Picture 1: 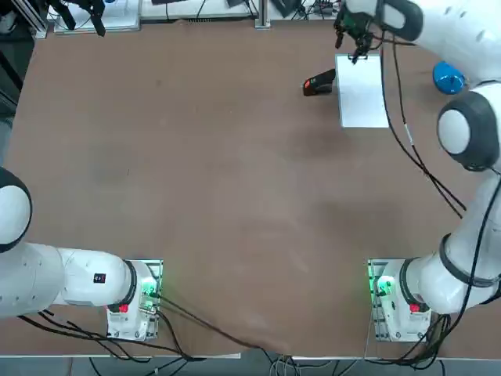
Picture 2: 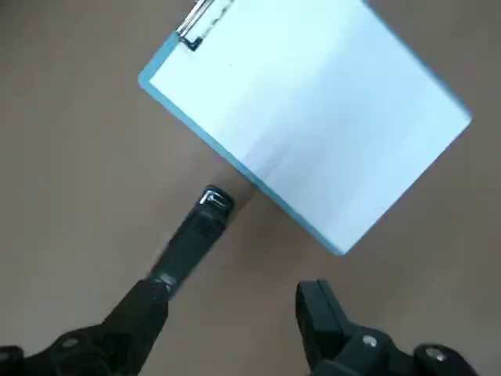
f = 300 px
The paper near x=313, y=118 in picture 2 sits 34 centimeters from the camera.
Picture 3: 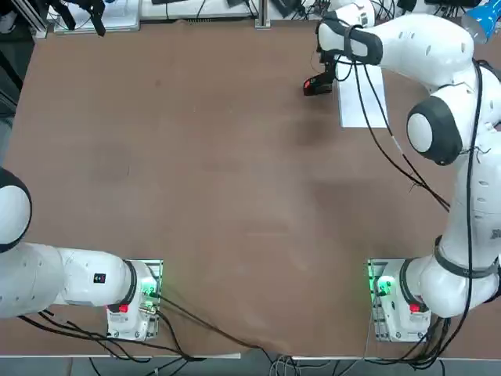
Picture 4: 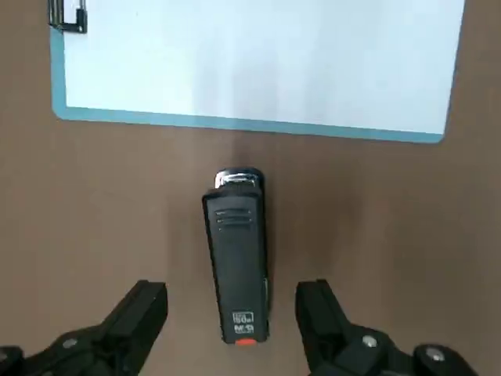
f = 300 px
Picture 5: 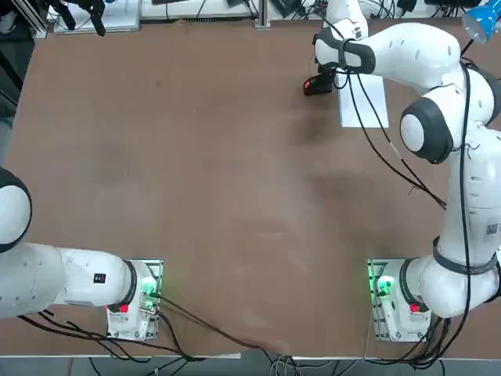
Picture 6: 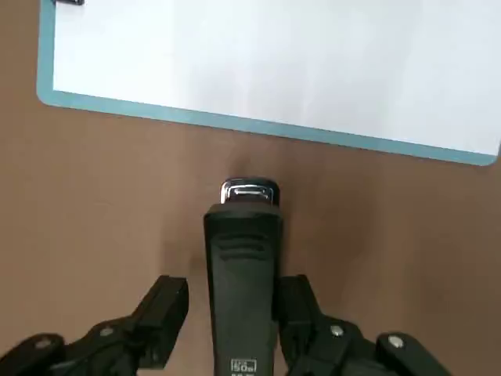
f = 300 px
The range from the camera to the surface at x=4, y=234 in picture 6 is 21 centimeters.
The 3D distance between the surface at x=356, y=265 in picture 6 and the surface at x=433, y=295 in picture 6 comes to 6 centimeters.
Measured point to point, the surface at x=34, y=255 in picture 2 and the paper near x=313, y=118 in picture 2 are 36 centimeters apart.
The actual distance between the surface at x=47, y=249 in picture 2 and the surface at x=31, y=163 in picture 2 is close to 10 centimeters.
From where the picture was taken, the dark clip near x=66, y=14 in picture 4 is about 22 centimeters away.
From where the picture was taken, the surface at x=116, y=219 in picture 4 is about 25 centimeters away.
